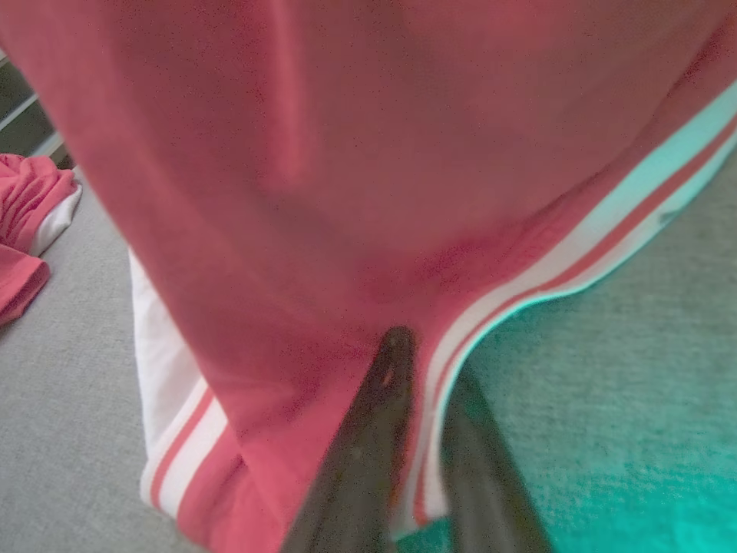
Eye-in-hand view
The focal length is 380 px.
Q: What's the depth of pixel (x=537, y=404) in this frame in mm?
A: 75 mm
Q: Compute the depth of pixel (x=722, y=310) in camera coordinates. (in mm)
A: 67 mm
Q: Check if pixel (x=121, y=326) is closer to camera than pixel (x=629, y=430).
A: No
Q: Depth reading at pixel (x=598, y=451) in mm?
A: 65 mm
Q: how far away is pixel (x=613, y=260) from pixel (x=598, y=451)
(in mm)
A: 44 mm
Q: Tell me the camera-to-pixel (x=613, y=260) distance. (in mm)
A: 83 mm
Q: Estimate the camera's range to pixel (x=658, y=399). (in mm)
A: 64 mm
